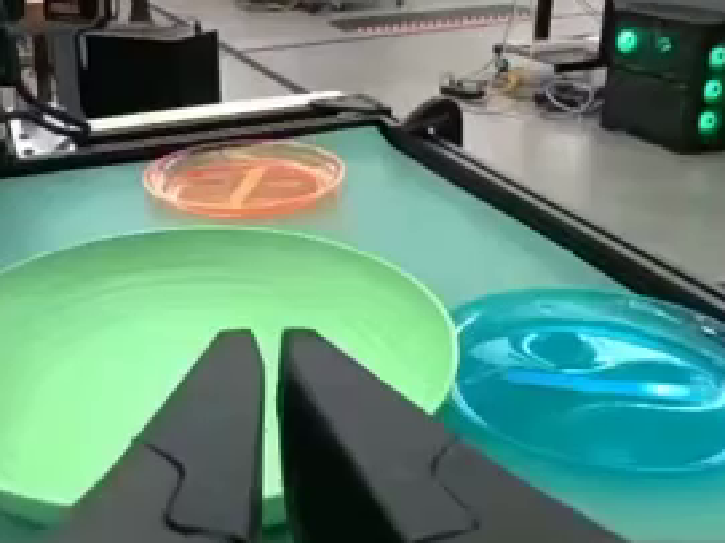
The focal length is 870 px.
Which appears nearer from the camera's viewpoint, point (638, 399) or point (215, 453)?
point (215, 453)

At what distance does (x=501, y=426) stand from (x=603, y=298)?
0.13 m

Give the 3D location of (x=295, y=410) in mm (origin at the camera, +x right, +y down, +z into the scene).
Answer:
(-7, 15, 93)

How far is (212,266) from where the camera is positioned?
19.43 inches

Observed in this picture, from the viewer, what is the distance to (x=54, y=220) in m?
0.60

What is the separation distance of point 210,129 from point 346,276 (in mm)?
399

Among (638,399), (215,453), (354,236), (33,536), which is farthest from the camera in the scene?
(354,236)

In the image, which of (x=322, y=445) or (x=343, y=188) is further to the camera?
(x=343, y=188)

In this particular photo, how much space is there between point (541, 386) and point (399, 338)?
67 millimetres

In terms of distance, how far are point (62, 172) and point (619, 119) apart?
11.380 ft

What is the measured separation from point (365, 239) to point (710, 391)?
0.23 meters

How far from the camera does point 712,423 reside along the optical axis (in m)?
0.40

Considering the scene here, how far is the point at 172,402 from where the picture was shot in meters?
0.08

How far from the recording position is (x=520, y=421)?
0.40m

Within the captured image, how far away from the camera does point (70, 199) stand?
2.104ft

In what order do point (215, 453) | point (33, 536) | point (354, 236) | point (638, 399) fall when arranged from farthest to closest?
point (354, 236) > point (638, 399) > point (33, 536) > point (215, 453)

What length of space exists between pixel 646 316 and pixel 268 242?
200 millimetres

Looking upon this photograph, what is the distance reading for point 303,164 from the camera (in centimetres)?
70.0

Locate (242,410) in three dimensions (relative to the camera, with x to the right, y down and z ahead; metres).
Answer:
(-0.011, 0.013, 0.081)

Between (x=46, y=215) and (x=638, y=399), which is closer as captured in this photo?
(x=638, y=399)

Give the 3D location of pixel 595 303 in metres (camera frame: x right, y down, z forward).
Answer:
(0.118, 0.016, 0.490)

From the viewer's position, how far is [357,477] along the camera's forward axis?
0.07 metres

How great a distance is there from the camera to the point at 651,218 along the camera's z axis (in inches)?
120.93
